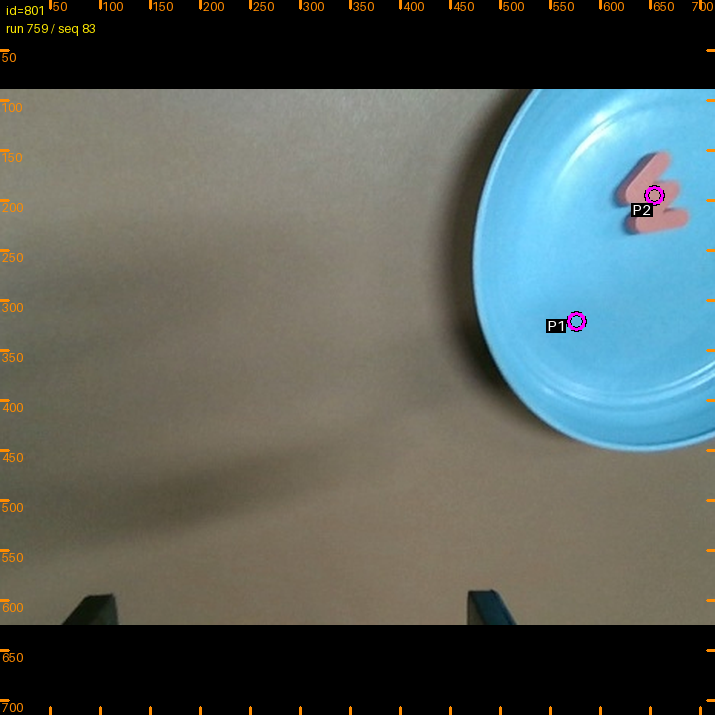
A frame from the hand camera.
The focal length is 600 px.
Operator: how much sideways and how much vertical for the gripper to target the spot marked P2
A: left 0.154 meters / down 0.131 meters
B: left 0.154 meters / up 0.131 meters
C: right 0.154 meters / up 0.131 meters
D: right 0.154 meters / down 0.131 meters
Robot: C
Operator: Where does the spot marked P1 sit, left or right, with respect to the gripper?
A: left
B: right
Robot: B
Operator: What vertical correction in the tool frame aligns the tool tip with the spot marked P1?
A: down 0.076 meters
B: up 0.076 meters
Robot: B
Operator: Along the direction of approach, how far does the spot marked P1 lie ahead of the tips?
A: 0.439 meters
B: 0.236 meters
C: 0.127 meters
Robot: C
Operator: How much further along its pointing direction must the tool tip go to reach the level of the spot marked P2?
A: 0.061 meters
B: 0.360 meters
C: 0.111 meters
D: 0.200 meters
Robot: C
